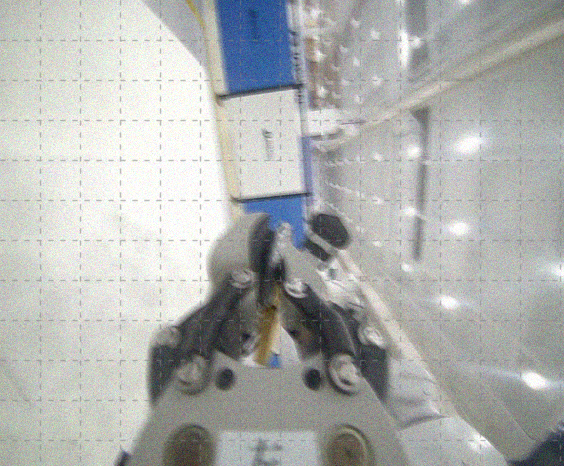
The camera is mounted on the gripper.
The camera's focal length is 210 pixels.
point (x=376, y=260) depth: 977 cm
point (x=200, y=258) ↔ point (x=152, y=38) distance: 44 cm
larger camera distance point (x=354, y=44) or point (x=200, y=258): point (x=354, y=44)
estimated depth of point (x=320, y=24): 883 cm
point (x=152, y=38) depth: 34 cm
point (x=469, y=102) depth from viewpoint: 555 cm
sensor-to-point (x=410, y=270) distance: 833 cm
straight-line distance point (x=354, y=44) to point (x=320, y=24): 187 cm
